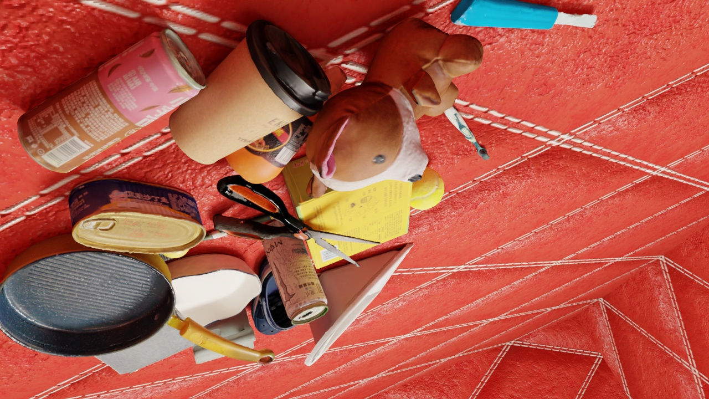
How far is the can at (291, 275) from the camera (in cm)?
72.6
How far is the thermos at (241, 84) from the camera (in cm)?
46.1
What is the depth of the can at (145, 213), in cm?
57.1
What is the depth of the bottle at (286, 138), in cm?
52.8
